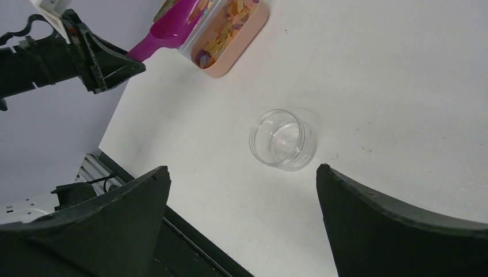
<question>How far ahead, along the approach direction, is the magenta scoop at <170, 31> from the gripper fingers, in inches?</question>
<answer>Along the gripper's pointing direction, the magenta scoop at <170, 31> lies ahead of the fingertips by 13.6 in.</answer>
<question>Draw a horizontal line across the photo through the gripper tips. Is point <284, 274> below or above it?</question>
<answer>Point <284, 274> appears below the gripper tips in the photo.</answer>
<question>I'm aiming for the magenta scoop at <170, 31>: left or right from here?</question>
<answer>Horizontally, the magenta scoop at <170, 31> is offset from the gripper to the left.</answer>
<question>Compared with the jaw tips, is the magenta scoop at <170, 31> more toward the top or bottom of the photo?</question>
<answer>The magenta scoop at <170, 31> is nearer the top of the photo than the jaw tips.</answer>
